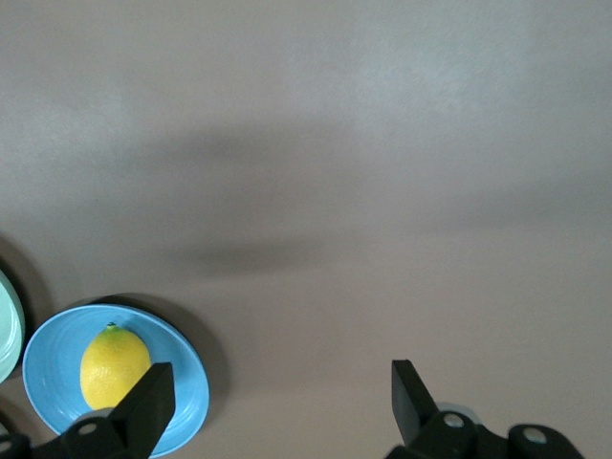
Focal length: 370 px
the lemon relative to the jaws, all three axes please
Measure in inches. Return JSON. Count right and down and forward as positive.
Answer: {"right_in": -6.8, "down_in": 3.5, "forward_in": 7.0}
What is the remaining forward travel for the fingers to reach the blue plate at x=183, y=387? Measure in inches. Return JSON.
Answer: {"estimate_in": 8.9}
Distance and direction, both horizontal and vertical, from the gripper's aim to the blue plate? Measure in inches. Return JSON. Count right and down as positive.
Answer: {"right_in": -4.9, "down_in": 5.5}
